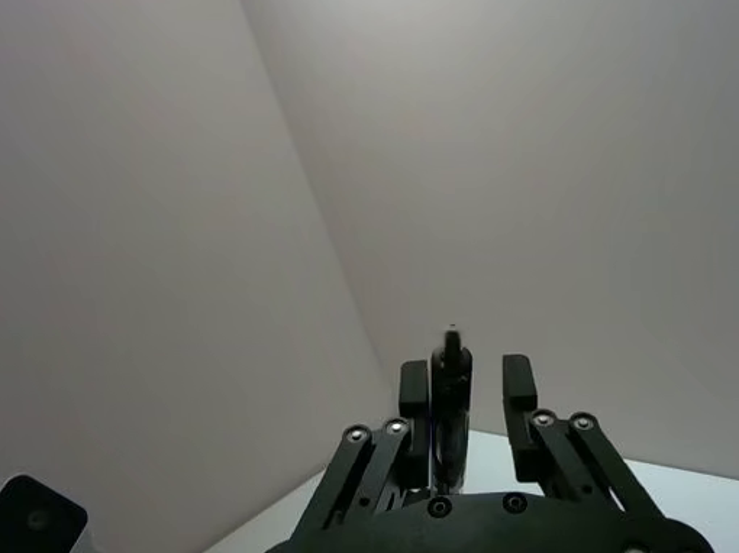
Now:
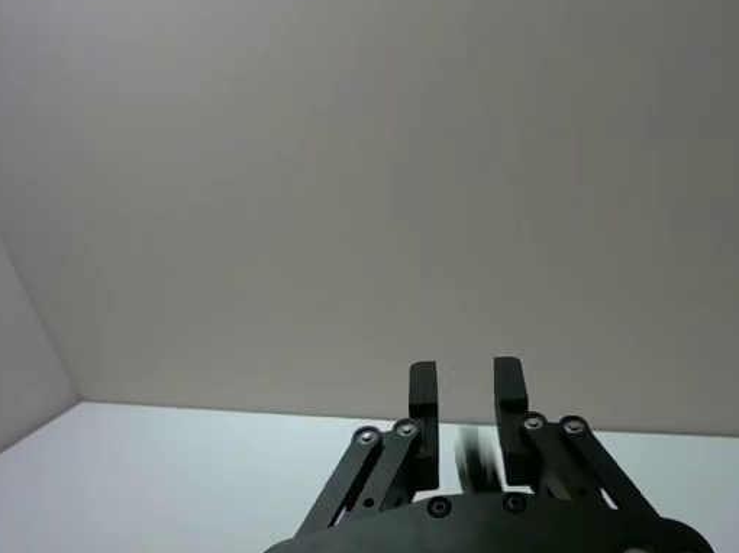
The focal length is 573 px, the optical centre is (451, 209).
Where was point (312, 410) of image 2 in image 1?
hidden
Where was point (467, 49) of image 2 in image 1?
[735, 157]
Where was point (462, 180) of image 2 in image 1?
[734, 265]
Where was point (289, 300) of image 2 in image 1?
[572, 356]
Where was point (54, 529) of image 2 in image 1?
hidden
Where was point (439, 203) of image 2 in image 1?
[711, 283]
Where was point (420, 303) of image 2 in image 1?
[694, 368]
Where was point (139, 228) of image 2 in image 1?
[449, 290]
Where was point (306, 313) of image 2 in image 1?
[587, 368]
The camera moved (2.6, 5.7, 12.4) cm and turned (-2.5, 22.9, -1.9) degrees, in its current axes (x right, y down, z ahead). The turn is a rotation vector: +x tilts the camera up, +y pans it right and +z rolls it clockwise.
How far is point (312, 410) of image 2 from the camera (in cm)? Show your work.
Same point in image 1: hidden, so can't triangulate
Depth ≈ 65.1 cm
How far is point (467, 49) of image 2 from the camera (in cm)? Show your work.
Same point in image 1: (735, 157)
Lens distortion: small
Corrected for the turn = (735, 157) rotated by (2.5, -22.9, 1.9) degrees = (488, 143)
Disparity in y = 143 - 49 = 94 px
Pixels from centre = 143 - 209 = -66 px
Depth = (focal length · move down - pixels from centre · move ahead) / disparity = (573 · 5.7 - (-66) · 12.4) / 94 = (3266.1 - (-818.4)) / 94 = 4084.5 / 94 = 43.5 cm
